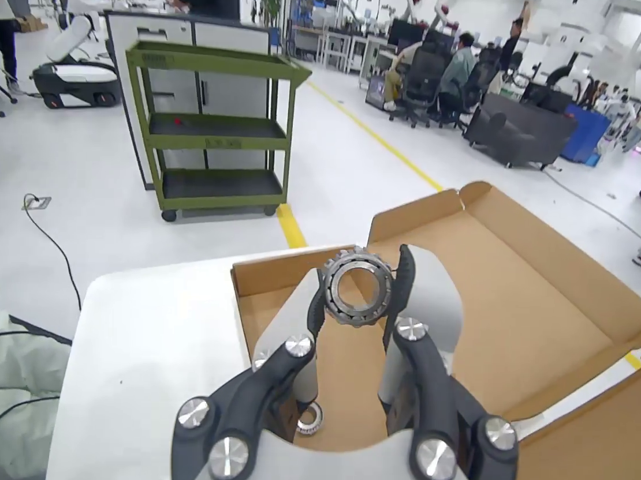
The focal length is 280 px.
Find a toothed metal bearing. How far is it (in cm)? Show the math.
Location: (355, 258)
Opposite edges: (358, 247), (358, 326)
Size in pixels = 326 - 247 = 79 px
Actual size ≈ 3.6 cm
Depth = focal length · actual size / size in pixels = 280 · 3.6 / 79 = 12.8 cm
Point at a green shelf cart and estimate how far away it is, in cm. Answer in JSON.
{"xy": [181, 188], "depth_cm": 141.2}
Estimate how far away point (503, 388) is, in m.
0.310
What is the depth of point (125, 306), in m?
0.397
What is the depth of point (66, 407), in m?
0.294
